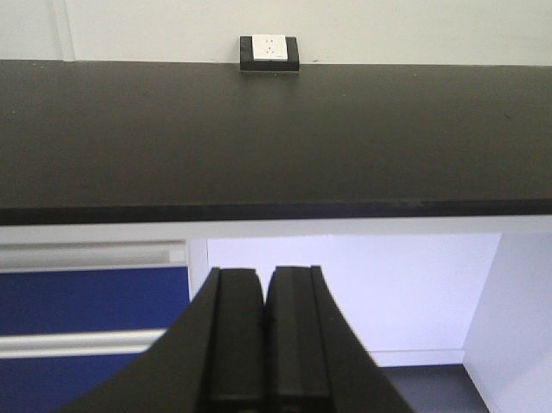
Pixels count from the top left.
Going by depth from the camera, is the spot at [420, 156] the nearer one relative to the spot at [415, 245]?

Yep.

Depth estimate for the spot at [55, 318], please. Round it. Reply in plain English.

Looks like 23 inches.

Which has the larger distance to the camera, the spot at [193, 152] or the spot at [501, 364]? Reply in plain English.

The spot at [501, 364] is farther.

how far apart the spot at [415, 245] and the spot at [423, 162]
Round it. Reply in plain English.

Around 18 inches, point to point.

